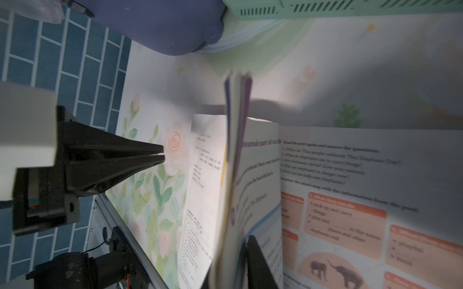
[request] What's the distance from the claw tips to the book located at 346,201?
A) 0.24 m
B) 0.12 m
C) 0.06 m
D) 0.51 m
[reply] B
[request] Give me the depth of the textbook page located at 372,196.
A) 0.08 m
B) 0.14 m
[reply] B
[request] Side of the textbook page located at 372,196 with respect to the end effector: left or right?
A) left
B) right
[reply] B
